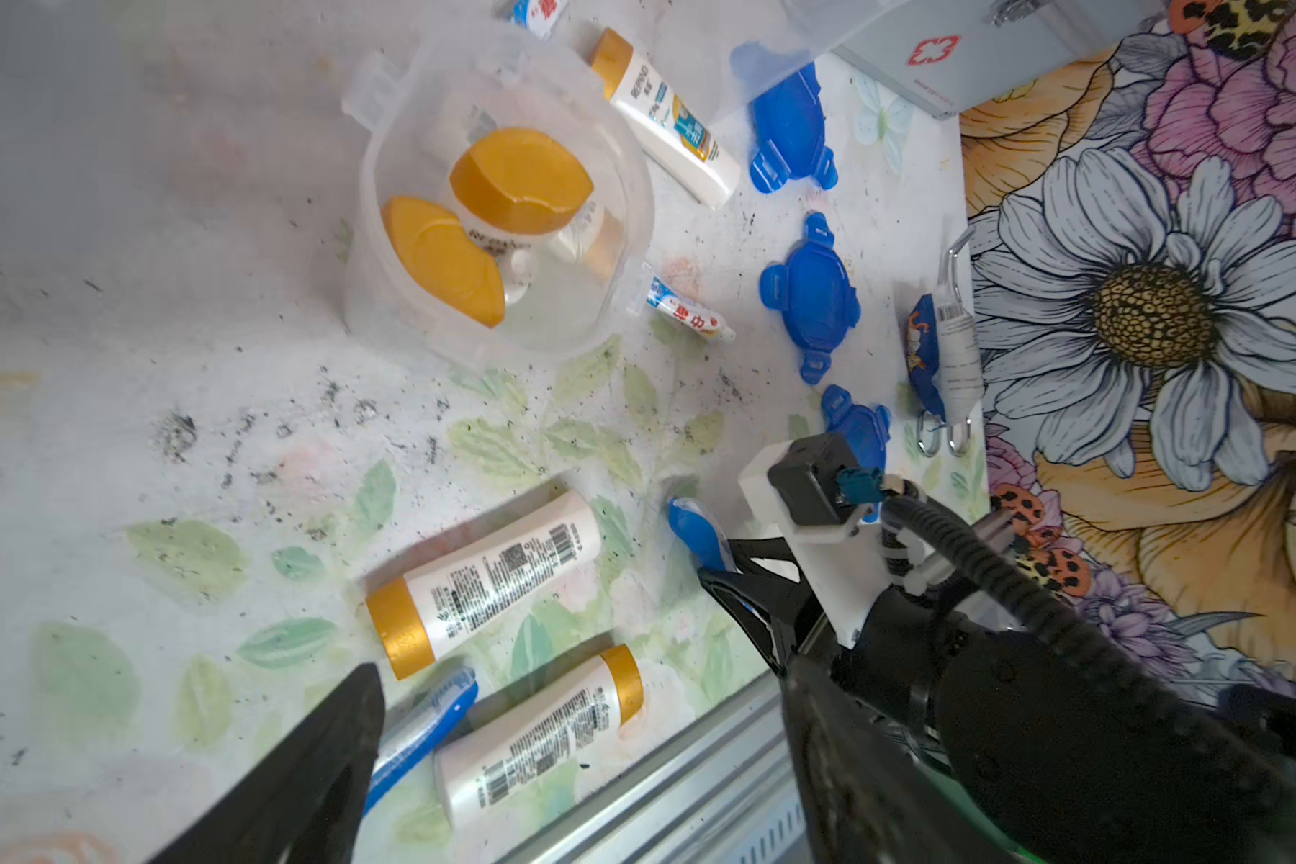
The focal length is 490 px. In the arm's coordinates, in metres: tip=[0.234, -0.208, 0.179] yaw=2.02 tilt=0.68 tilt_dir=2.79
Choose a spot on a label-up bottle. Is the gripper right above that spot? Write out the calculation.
Label-up bottle: at (434, 607)
Where the gripper would land: (421, 524)
Offset right in the image ≈ 0.001 m
Offset up in the image ≈ -0.032 m
Image right, in the arm's axes = (cos(yaw), sin(yaw)) = (cos(2.02), sin(2.02)) = (-0.434, 0.901)
Image up, in the arm's axes = (-sin(yaw), cos(yaw)) = (-0.901, -0.434)
Move = offset right * image right + offset up * image up = 0.001 * (-0.434, 0.901) + (-0.032) * (-0.901, -0.434) = (0.028, 0.015) m
Target = tip + move = (0.234, -0.208) + (0.028, 0.015) = (0.262, -0.193) m
Distance to move = sqrt(0.028^2 + 0.015^2) = 0.032 m
Lined up (within 0.02 m)? 0.032 >= 0.02, so no
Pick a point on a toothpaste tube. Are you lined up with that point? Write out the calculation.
Toothpaste tube: at (664, 301)
Where the gripper would land: (421, 524)
Offset right in the image ≈ 0.143 m
Offset up in the image ≈ 0.115 m
Image right, in the arm's axes = (cos(yaw), sin(yaw)) = (cos(2.02), sin(2.02)) = (-0.434, 0.901)
Image up, in the arm's axes = (-sin(yaw), cos(yaw)) = (-0.901, -0.434)
Move = offset right * image right + offset up * image up = 0.143 * (-0.434, 0.901) + 0.115 * (-0.901, -0.434) = (-0.166, 0.079) m
Target = tip + move = (0.234, -0.208) + (-0.166, 0.079) = (0.068, -0.129) m
Distance to move = sqrt((-0.166)^2 + 0.079^2) = 0.184 m
Lined up (within 0.02 m)? 0.184 >= 0.02, so no
